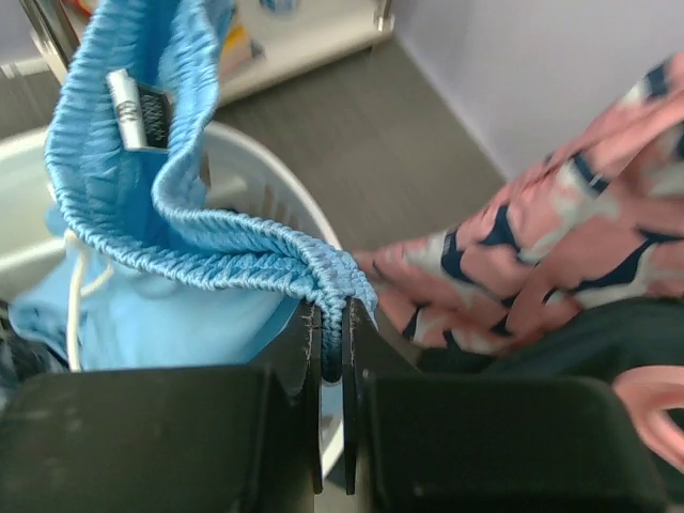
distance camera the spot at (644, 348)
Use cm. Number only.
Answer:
18.3
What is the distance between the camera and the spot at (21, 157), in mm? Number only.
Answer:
394
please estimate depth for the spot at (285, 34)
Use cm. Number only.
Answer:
64.1
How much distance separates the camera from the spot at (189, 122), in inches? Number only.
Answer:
7.1
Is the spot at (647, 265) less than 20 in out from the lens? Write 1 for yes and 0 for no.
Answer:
1
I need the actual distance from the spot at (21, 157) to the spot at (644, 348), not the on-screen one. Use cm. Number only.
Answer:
50.6
